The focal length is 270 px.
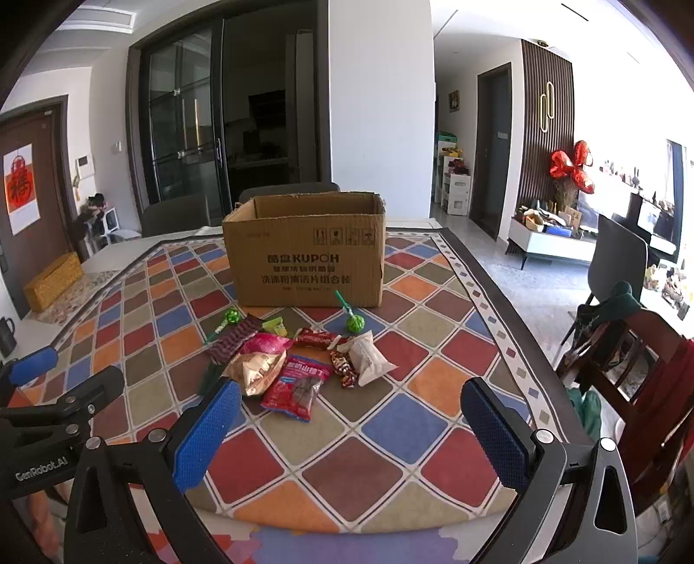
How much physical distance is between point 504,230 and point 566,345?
157.5cm

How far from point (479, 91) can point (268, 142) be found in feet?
9.58

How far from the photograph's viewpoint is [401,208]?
5.078ft

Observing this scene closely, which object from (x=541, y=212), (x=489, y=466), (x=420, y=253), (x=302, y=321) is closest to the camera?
(x=489, y=466)

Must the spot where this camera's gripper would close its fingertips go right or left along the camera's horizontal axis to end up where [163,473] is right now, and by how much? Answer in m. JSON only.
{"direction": "left", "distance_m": 0.049}

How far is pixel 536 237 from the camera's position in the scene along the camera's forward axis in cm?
188.6

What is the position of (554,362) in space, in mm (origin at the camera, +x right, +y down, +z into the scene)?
(1189, 369, 1192)

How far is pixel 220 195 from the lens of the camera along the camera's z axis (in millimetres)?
1592

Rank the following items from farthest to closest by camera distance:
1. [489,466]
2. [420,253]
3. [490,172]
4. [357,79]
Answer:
[490,172] > [357,79] > [420,253] > [489,466]

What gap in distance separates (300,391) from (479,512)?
21.6cm

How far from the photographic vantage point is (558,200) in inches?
76.48

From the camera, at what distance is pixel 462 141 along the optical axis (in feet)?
10.50

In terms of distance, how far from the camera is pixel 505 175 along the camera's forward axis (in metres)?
2.41

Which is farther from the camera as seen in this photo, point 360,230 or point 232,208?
point 232,208

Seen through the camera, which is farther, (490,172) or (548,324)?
(490,172)

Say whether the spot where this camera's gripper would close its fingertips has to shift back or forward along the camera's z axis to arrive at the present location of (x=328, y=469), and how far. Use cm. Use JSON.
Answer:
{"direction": "forward", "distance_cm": 7.6}

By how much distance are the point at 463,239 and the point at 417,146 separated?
1.64 meters

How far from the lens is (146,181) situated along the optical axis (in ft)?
4.83

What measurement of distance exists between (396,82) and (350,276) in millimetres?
1410

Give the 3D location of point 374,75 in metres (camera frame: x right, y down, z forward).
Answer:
(0.134, -1.240, 1.096)

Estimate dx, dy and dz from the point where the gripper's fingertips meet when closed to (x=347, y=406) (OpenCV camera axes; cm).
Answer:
(-0.5, 7.8, 14.0)

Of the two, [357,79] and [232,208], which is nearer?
[357,79]

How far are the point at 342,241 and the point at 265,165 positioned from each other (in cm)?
344.5

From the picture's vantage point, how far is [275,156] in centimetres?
316.3

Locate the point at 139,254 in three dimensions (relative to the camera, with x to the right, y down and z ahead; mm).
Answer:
(-718, -154, 692)

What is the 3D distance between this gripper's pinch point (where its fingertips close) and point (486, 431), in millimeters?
70

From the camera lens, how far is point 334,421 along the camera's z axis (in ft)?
0.83
